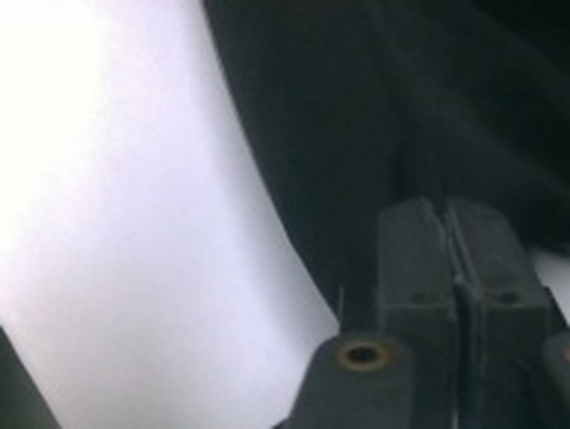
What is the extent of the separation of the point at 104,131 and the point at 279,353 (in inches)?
3.38

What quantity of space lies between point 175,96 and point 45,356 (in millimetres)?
76

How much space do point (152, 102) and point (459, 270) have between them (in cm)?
12.4

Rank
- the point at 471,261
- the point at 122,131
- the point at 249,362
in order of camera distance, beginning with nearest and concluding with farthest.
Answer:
the point at 471,261 < the point at 249,362 < the point at 122,131

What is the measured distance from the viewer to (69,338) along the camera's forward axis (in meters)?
0.154

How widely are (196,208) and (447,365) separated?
99mm

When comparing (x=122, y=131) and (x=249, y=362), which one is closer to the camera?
(x=249, y=362)

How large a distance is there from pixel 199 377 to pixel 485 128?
3.49 inches

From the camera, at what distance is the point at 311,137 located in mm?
159

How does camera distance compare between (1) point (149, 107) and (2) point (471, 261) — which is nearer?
(2) point (471, 261)

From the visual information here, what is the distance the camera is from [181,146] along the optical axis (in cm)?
17.5

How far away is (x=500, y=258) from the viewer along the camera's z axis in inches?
3.27

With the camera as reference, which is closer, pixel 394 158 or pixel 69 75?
pixel 394 158

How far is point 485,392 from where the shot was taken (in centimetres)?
7.4

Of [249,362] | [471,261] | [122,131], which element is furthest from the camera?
[122,131]

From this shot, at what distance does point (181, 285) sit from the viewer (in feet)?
0.507

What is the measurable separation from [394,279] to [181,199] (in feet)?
0.309

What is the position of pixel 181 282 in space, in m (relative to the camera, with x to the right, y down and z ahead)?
(-0.023, 0.016, 0.155)

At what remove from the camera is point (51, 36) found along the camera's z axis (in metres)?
0.207

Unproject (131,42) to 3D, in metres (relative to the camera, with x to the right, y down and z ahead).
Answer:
(-0.045, -0.051, 0.199)

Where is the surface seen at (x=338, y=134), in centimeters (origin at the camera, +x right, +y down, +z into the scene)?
(1.3, -1.9, 15.6)

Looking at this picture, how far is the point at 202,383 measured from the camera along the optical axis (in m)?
0.141

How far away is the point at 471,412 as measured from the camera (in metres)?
0.077
